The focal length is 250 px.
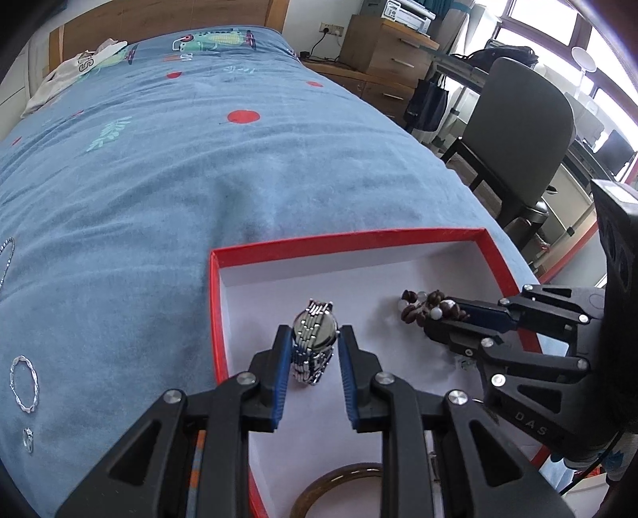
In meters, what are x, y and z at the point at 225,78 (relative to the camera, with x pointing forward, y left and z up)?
(0.383, 0.196, 0.411)

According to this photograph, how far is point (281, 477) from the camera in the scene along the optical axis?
0.09 metres

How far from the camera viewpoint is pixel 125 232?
13.7cm

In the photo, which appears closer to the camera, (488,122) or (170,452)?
(170,452)

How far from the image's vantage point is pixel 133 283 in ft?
0.39

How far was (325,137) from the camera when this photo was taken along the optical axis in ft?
0.84

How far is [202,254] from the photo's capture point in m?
0.15

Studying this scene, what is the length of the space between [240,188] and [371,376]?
16.3 cm

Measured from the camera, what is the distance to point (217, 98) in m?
0.30

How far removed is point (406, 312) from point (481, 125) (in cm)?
93.2

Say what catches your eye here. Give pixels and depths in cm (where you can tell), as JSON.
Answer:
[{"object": "twisted silver bangle", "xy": [24, 384]}, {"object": "silver watch", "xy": [314, 333], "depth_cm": 11.3}, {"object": "small ring", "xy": [29, 438]}, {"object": "blue blanket", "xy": [199, 167], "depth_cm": 19.0}, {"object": "grey chair", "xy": [518, 132]}]

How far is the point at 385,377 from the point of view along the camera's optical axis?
77 millimetres

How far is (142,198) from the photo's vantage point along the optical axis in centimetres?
15.7

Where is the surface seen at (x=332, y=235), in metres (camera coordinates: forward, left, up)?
(0.128, -0.009, 0.017)

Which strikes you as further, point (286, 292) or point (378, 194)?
point (378, 194)

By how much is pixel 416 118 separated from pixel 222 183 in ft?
4.89

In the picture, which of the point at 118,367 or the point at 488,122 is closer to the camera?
the point at 118,367

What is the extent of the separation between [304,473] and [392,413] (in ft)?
0.25
